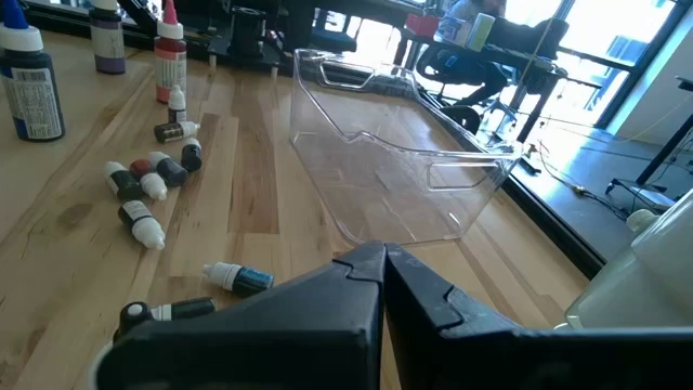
Would a 6 inches advance of the TCP along its approach vector fall short of the blue-tipped bottle seen at (27,74)? Reply YES or NO. YES.
Check whether the red-capped bottle seen at (169,43) sits less than 31 inches away from the jaw tips. Reply YES or NO. YES.
Which horizontal and vertical shift centers the end effector on the blue-tipped bottle seen at (27,74)? 11.1 inches to the left; 1.9 inches up.
